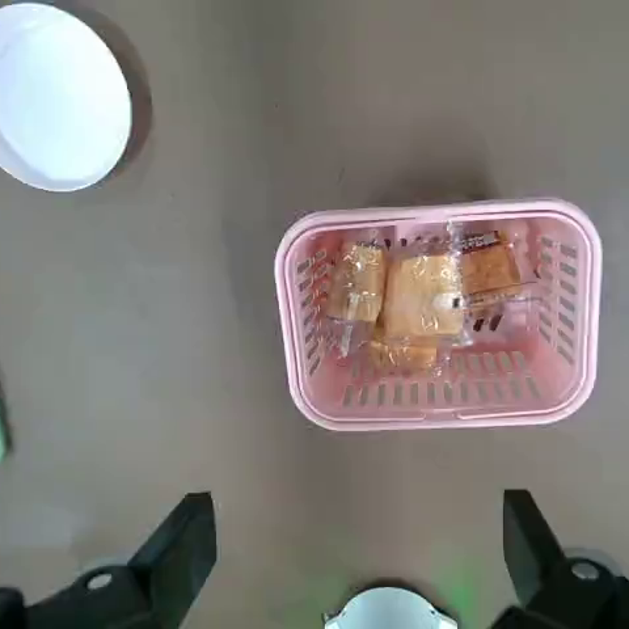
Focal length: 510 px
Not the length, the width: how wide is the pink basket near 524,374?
roughly 27.6 centimetres

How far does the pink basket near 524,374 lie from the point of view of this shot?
roughly 53.4 centimetres

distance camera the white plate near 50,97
roughly 55.0 centimetres

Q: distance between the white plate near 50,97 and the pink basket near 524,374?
roughly 59.5 centimetres

